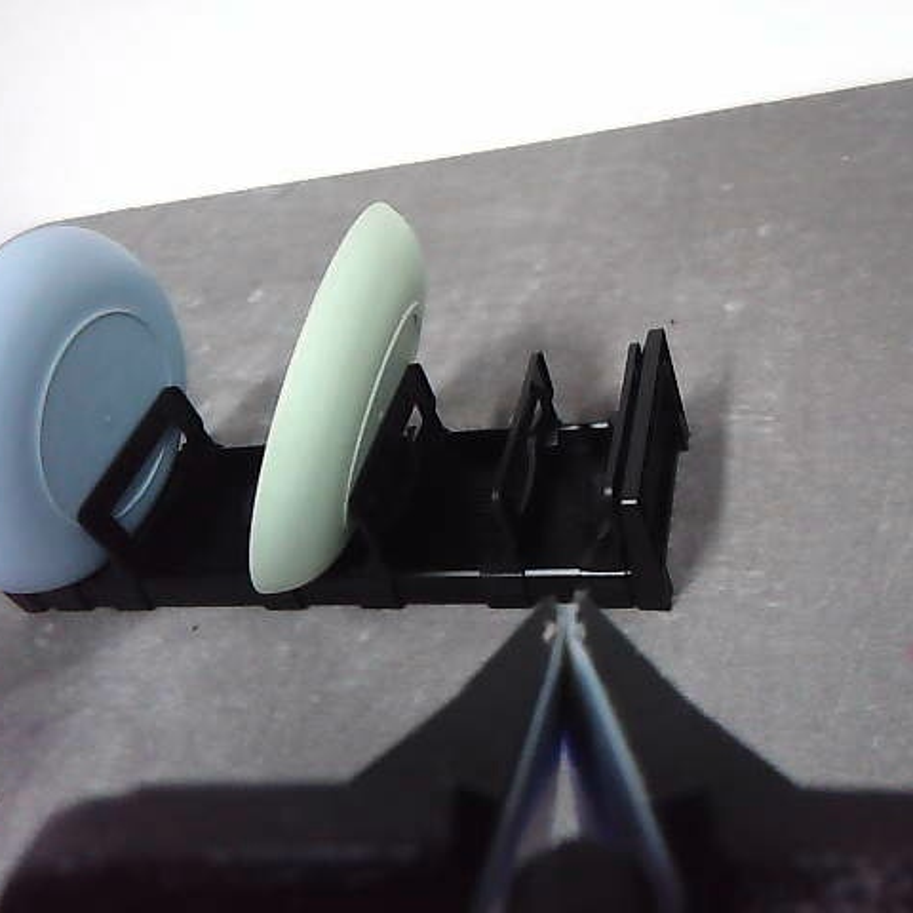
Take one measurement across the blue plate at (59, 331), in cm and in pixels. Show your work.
Actual span ≈ 19.1 cm
Opposite edges: (63, 227), (63, 584)
Span in the image = 584 − 227 = 357 px
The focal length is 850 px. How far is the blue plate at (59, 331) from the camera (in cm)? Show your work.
Depth = focal length × actual span ÷ span in the image = 850 × 19.1 ÷ 357 = 45.5 cm
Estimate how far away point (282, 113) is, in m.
0.832
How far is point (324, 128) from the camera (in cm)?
83.4
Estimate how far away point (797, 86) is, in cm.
72.8
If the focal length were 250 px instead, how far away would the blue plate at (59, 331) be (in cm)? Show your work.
Depth = focal length × actual span ÷ span in the image = 250 × 19.1 ÷ 357 = 13.4 cm
